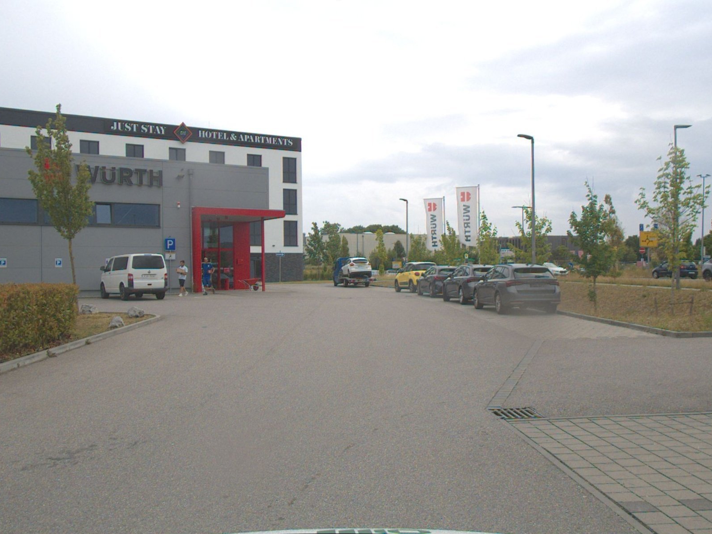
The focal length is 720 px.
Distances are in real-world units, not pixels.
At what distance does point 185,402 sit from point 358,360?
12.7 ft

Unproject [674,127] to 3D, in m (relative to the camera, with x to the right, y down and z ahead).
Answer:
(14.47, -6.04, 33.05)

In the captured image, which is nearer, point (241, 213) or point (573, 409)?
point (573, 409)

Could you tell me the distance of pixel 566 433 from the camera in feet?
21.8

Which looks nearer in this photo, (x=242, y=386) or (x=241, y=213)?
(x=242, y=386)

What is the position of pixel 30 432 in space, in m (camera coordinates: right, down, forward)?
(-3.01, 1.46, 6.57)

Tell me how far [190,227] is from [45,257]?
7.49 metres

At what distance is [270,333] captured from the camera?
1603cm

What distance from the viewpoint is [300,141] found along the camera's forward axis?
76.5m

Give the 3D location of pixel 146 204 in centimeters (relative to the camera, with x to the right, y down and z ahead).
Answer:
(-1087, -310, 3700)

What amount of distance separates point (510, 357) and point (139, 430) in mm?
7007

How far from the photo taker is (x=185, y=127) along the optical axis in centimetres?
6908

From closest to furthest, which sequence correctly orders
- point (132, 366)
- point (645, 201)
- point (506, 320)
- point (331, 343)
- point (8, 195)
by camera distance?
1. point (132, 366)
2. point (331, 343)
3. point (506, 320)
4. point (645, 201)
5. point (8, 195)

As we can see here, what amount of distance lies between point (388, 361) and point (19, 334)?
5.94m

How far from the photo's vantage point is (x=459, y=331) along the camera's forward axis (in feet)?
53.1

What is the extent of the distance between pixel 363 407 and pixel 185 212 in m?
32.1

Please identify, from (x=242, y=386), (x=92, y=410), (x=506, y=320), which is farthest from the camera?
(x=506, y=320)

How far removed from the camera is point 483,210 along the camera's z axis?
1831 inches

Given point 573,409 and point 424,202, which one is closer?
point 573,409

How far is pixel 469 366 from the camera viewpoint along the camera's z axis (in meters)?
10.9

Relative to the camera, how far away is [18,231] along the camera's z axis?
3351 cm

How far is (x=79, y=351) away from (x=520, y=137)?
1872 cm

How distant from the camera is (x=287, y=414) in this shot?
7.27 m
